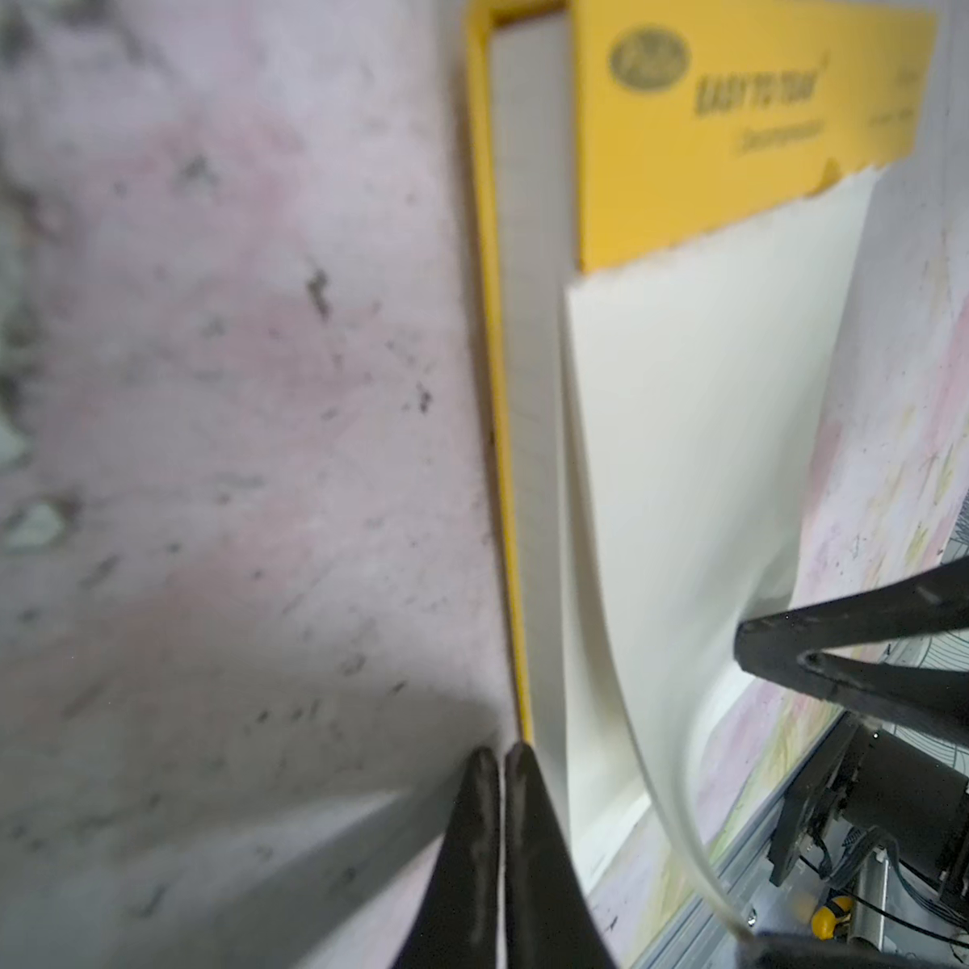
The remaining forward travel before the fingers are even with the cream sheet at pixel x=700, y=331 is 1.4 cm.
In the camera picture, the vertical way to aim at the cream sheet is up.
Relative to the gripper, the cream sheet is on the right.
